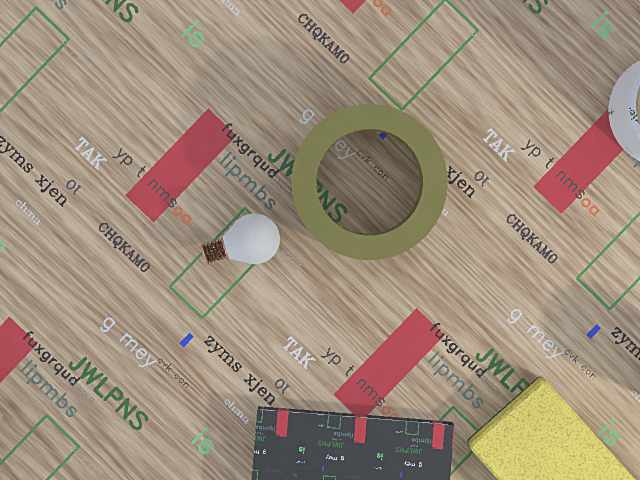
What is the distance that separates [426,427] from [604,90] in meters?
0.279

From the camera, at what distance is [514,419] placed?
1412 mm

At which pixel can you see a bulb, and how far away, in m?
[245, 241], 1.401 m

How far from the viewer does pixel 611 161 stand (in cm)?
143.5

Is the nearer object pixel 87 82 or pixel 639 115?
pixel 639 115

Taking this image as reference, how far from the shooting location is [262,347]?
1439mm

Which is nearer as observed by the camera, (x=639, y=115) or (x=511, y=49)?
(x=639, y=115)

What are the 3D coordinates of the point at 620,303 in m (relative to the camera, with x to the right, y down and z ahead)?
(0.221, 0.047, 1.438)

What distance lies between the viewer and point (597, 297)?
1438 millimetres

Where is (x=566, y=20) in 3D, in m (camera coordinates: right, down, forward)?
(0.181, -0.161, 1.432)

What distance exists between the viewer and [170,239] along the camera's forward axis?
1.437m

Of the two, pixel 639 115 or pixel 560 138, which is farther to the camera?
pixel 560 138

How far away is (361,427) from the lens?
141.9 centimetres

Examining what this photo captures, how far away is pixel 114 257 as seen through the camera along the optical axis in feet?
4.715

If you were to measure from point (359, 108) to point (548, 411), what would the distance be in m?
0.258

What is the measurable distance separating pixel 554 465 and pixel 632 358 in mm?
101

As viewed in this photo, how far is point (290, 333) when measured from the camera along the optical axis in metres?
1.439

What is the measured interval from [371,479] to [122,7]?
39.0 centimetres
